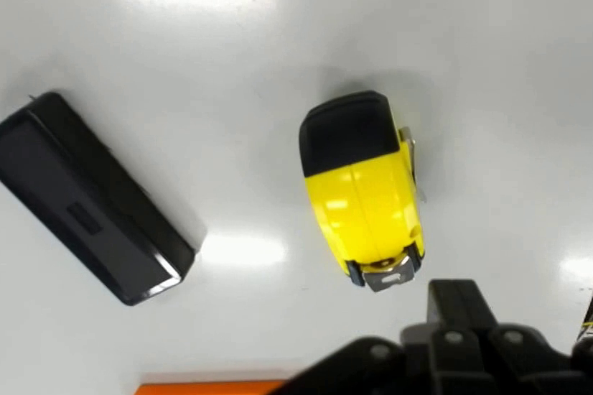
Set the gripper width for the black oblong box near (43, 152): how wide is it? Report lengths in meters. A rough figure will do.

0.05

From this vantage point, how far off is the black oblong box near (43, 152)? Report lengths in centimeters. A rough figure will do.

27

